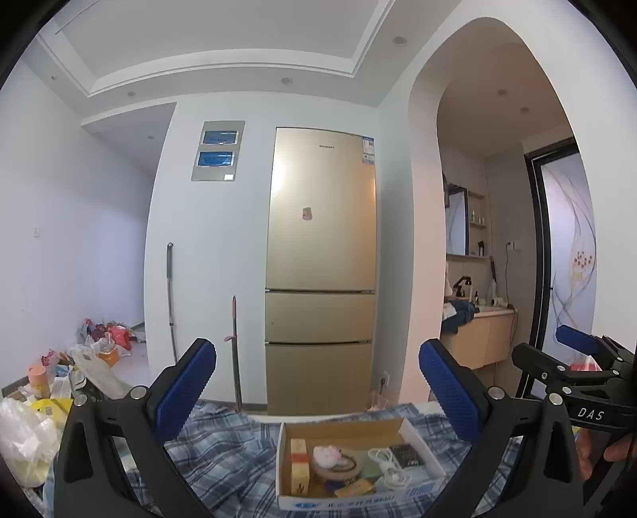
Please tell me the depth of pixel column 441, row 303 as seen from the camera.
1.328 metres
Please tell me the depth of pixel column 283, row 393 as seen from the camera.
1.097 metres
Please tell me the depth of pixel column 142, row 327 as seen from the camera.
2.959 metres
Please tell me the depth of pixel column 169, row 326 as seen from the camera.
1.468 metres
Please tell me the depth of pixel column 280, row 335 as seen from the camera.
1.098 metres
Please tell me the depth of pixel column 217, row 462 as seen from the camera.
0.264 metres
